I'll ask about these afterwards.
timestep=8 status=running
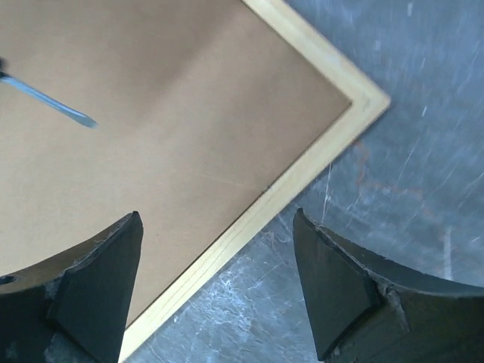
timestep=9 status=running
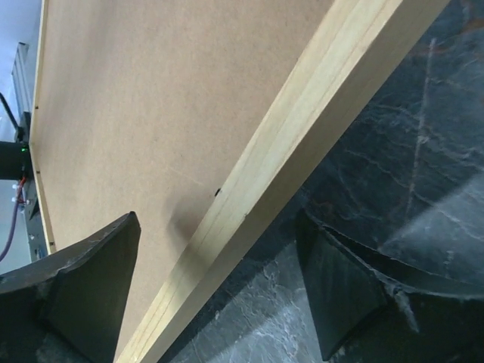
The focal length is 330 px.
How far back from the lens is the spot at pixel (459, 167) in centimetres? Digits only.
11.4
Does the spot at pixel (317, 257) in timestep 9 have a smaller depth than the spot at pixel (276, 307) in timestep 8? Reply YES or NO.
YES
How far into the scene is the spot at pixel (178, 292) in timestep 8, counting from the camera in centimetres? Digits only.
23.1
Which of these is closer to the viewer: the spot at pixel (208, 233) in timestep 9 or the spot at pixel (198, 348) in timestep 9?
spot at pixel (208, 233) in timestep 9
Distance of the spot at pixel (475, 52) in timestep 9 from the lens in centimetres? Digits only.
11.3
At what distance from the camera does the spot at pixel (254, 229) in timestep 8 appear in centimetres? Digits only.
22.3
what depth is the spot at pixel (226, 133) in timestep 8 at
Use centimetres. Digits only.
21.9
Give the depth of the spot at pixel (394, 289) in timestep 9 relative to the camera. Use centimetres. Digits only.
6.8
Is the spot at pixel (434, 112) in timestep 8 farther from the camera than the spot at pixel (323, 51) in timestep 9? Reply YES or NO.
YES
